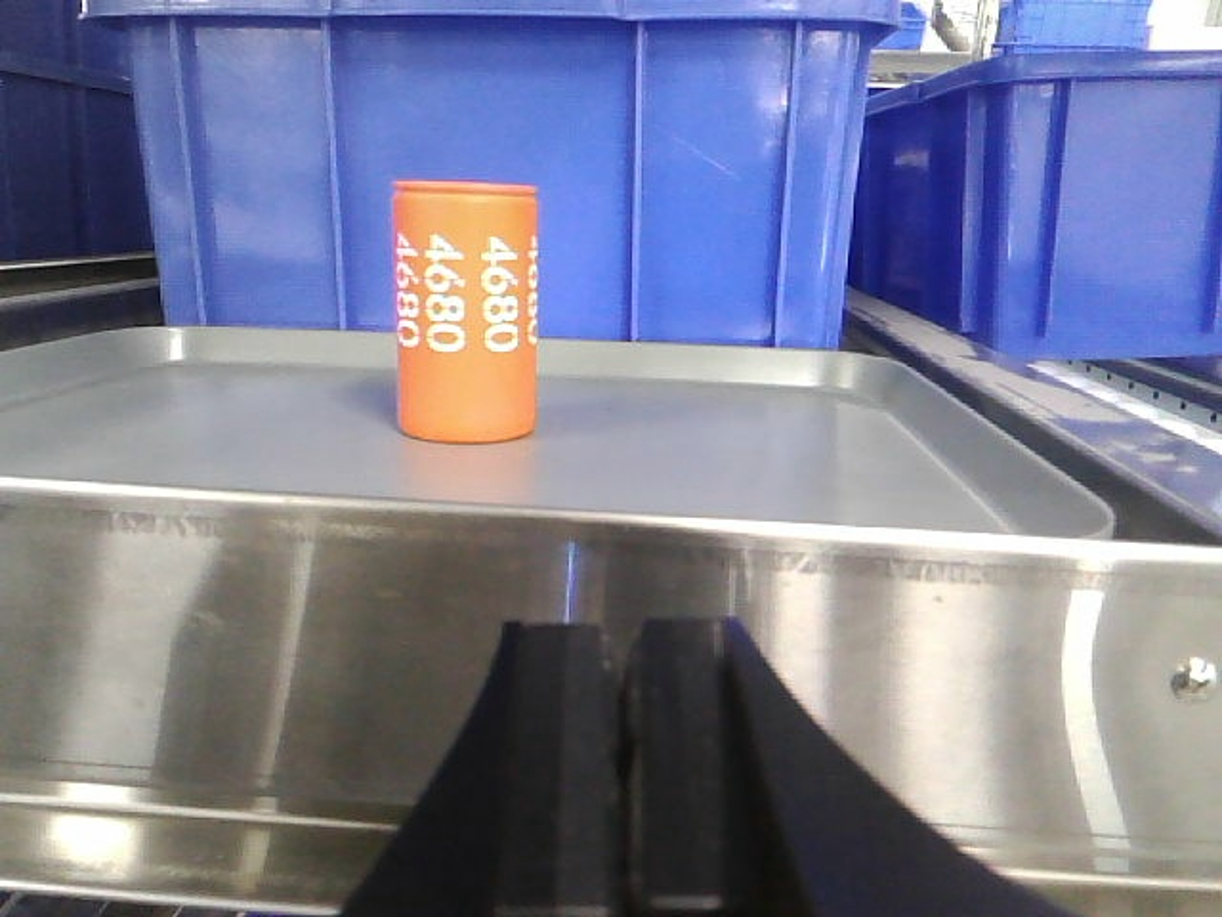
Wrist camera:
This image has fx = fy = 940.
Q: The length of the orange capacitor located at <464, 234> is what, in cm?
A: About 8.0cm
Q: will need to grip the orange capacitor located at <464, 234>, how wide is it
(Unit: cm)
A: About 4.5cm
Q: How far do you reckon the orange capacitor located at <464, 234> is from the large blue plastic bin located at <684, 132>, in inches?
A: About 6.7in
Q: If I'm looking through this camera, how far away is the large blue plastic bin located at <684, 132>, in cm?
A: About 41.7cm
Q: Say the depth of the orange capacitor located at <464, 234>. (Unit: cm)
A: About 28.3cm
